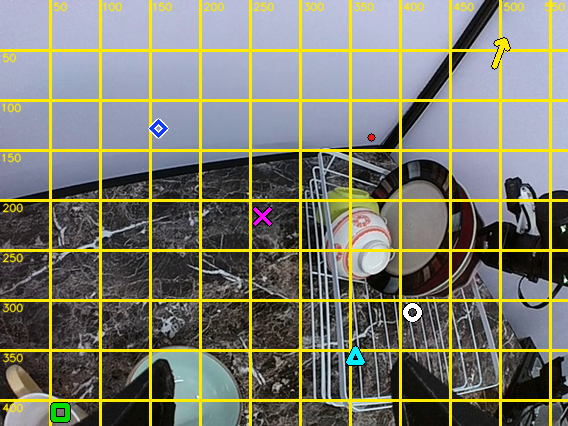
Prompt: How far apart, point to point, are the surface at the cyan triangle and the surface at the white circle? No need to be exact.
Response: 16 cm.

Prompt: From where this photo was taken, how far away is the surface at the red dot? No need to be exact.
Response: 83 cm.

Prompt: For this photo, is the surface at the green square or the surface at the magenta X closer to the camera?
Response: The surface at the green square.

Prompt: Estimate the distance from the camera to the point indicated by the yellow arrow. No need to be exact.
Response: 53 cm.

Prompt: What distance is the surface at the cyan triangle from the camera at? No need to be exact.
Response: 42 cm.

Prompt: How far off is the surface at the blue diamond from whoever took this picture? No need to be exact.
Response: 45 cm.

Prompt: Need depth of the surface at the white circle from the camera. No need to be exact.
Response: 51 cm.

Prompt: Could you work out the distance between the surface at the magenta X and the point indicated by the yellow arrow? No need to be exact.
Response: 75 cm.

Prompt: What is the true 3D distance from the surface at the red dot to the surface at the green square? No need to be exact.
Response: 89 cm.

